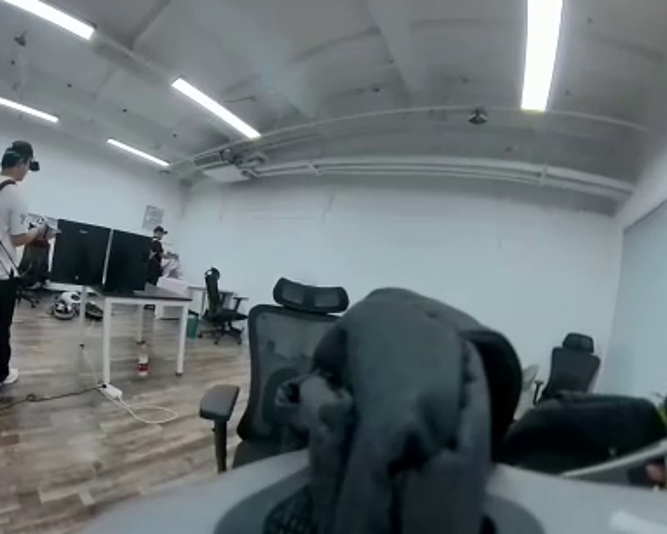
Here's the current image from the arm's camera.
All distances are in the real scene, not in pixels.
Between the point at x=505, y=164 and the point at x=138, y=162, the distance is 6.60 m.
From where the picture was taken, the point at x=162, y=171 is about 5.52 m away.
The camera depth at the point at x=399, y=134 is 3.56 m.
The distance between the lens and the point at x=185, y=430 is 1.43 m.
